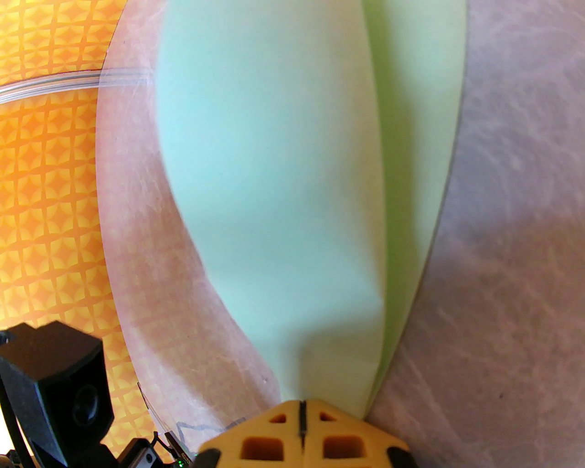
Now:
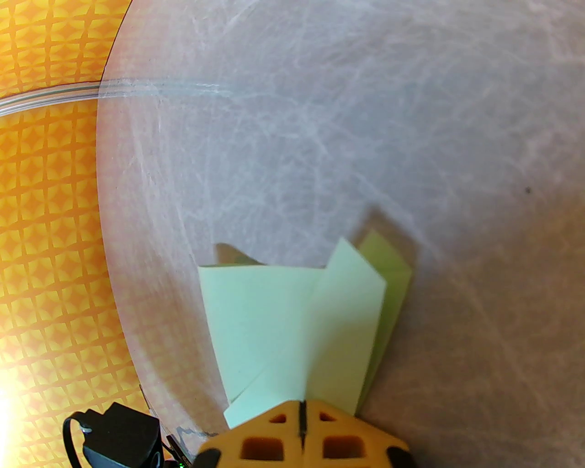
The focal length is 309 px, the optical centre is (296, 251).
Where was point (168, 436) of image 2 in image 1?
[166, 433]
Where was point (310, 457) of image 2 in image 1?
on the gripper
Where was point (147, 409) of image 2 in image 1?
[146, 409]
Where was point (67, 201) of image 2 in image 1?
[64, 187]
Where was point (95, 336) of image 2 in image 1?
[90, 329]
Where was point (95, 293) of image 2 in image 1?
[91, 282]
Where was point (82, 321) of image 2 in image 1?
[77, 312]
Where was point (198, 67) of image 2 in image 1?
out of view
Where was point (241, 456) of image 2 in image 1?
on the gripper
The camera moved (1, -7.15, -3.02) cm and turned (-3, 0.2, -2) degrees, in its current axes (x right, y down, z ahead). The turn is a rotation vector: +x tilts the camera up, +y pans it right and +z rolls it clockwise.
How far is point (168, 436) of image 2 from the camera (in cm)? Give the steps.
Match in image 1: (166, 433)
Lens distortion: too large to triangulate
Depth ~ 46.2 cm
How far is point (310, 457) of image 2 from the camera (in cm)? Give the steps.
Match in image 1: it moves with the camera, so can't triangulate
Depth ~ 5.9 cm
